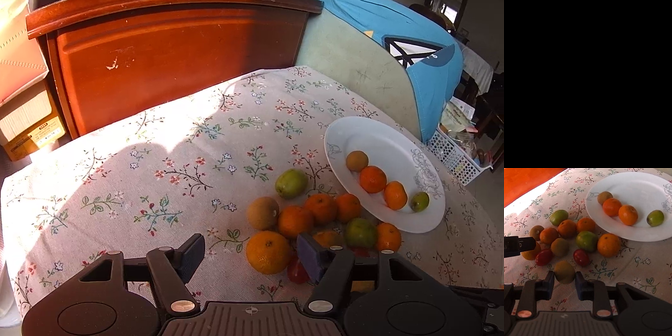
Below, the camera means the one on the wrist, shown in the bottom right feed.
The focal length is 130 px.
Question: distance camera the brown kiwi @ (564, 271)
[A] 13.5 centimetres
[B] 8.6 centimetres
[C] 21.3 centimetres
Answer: A

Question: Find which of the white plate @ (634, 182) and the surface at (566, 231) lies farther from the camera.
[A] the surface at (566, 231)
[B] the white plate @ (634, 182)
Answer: B

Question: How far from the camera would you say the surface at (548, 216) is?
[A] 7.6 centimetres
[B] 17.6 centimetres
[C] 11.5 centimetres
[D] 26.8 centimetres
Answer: D

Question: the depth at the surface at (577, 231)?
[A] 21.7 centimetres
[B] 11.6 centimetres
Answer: A

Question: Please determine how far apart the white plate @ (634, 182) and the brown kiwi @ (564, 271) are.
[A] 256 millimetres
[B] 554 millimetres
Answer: A

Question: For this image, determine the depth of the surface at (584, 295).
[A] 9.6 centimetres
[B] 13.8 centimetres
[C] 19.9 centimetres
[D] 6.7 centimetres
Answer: A

